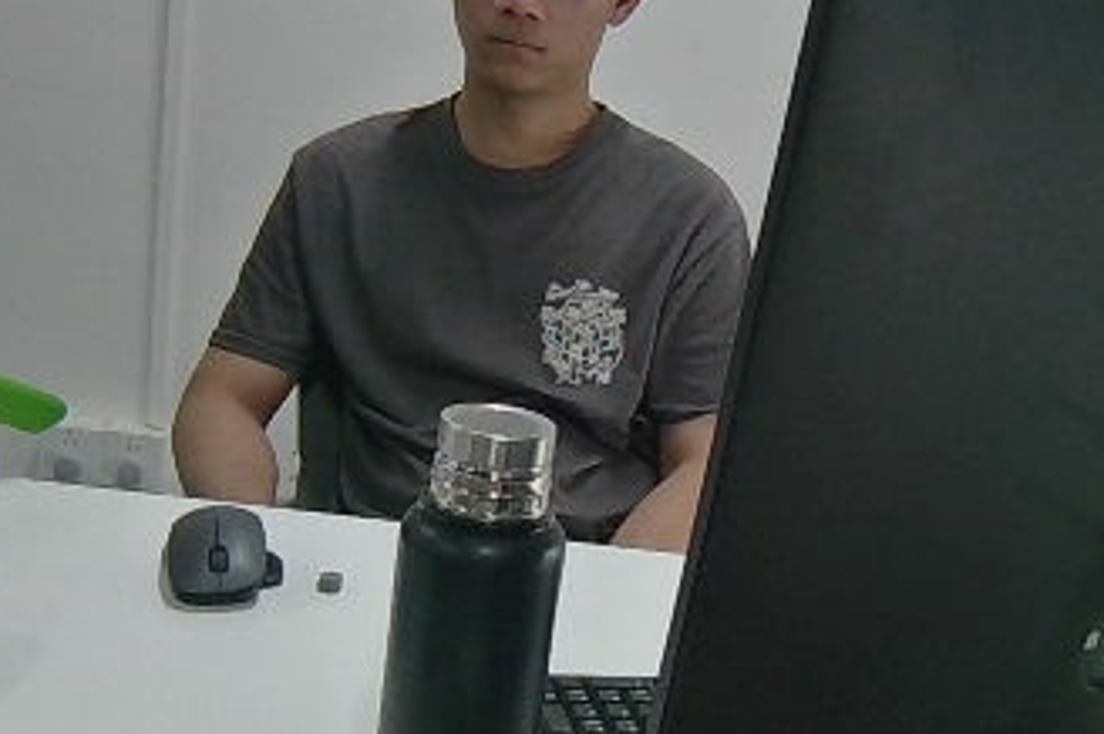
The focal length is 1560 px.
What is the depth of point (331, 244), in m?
1.47
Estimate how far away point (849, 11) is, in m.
0.43
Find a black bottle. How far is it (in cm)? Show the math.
Pixel: (476, 540)
Edges: (390, 647), (543, 667)
Span in the image = sqrt((543 - 390)^2 + (667 - 647)^2) = 154 px
Physical span: about 6.5 cm
Distance = focal length * physical span / span in the image = 1560 * 6.5 / 154 = 65.8 cm
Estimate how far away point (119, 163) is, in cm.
215.9
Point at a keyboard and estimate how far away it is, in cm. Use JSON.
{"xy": [597, 718], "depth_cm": 86.4}
